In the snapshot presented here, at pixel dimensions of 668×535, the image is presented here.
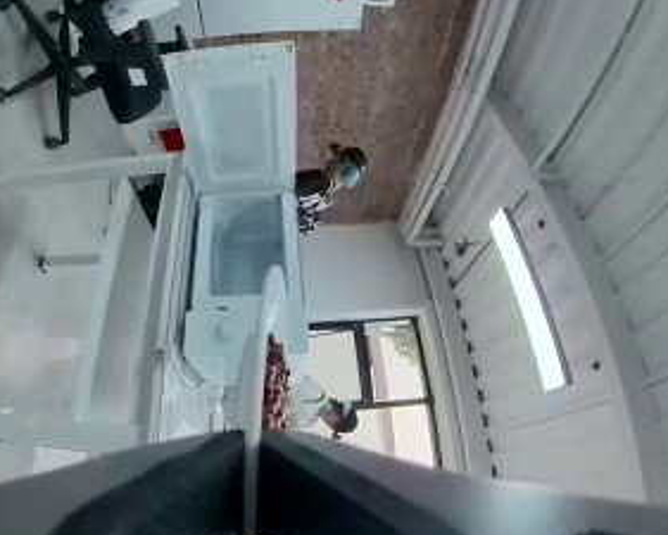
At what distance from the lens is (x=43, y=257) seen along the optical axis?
1017 mm

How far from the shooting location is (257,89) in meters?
0.566

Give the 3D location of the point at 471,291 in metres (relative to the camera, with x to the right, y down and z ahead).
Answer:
(1.203, 0.207, 3.152)

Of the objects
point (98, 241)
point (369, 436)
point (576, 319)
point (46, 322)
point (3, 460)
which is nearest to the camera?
point (3, 460)

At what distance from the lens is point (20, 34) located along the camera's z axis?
2.628 feet

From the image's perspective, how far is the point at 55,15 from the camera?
969 millimetres

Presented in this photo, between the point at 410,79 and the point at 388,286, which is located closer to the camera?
the point at 410,79

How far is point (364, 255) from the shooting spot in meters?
3.655

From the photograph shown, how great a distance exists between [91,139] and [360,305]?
103.62 inches

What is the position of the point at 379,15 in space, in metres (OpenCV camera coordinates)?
(0.349, -1.568, 2.011)

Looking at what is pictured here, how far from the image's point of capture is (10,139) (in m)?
0.822

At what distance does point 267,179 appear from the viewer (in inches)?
29.15

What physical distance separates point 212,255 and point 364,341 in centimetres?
287.4

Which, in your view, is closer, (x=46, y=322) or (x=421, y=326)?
(x=46, y=322)

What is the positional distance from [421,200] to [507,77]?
1.242 m

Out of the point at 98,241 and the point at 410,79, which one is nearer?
the point at 98,241

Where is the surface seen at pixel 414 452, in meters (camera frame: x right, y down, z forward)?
(0.749, 1.601, 3.000)

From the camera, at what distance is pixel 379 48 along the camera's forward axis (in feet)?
7.267

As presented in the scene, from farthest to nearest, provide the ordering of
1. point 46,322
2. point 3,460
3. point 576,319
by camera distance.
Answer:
1. point 576,319
2. point 46,322
3. point 3,460

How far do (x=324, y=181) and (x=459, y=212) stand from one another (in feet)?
5.810

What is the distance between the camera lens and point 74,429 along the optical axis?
1.410ft

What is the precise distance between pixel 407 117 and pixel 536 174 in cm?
113.9

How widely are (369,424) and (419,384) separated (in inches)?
23.68
